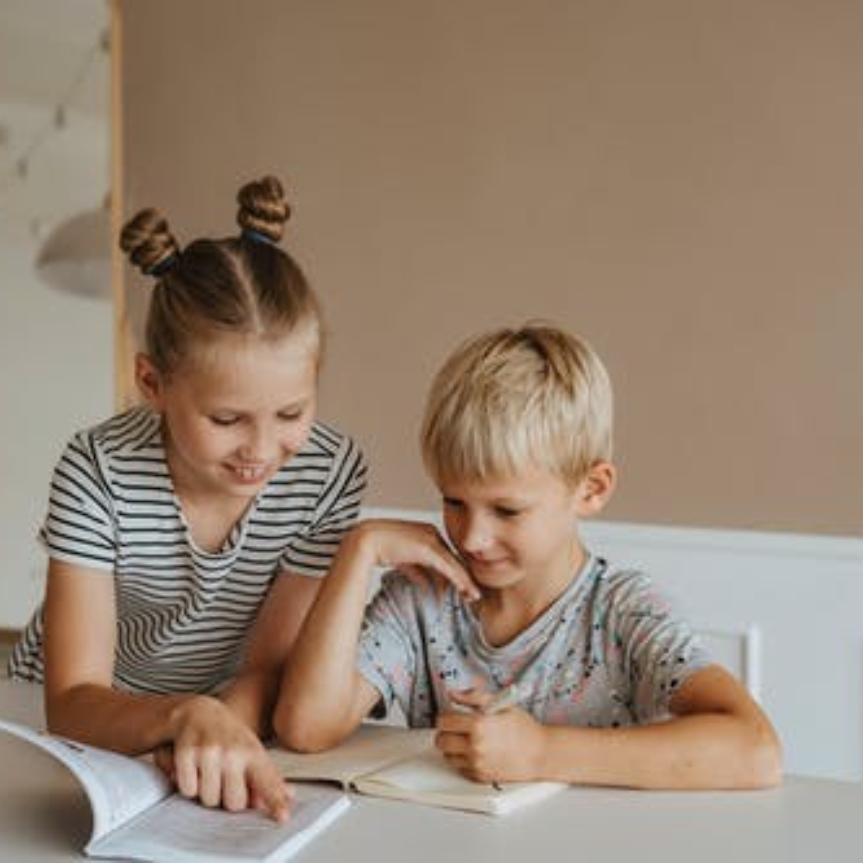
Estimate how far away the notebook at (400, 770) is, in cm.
117.9
